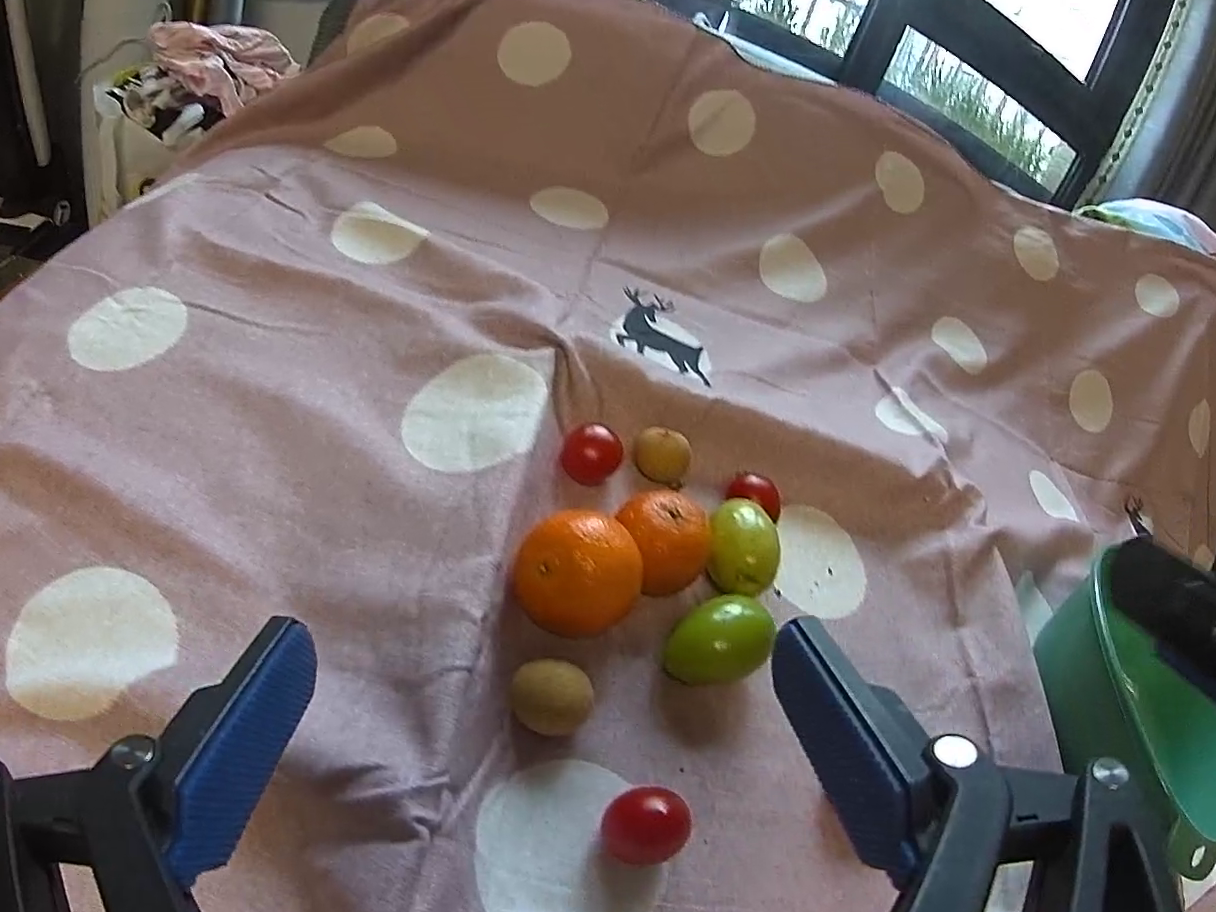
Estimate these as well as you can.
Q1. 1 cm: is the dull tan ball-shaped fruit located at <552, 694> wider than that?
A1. yes

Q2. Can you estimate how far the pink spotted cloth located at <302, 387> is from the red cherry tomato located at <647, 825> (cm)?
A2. 22.5 cm

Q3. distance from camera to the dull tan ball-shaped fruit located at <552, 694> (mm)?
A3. 182 mm

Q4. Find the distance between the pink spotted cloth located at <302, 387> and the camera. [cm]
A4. 26.2 cm

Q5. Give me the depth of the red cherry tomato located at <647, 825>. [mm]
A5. 153 mm

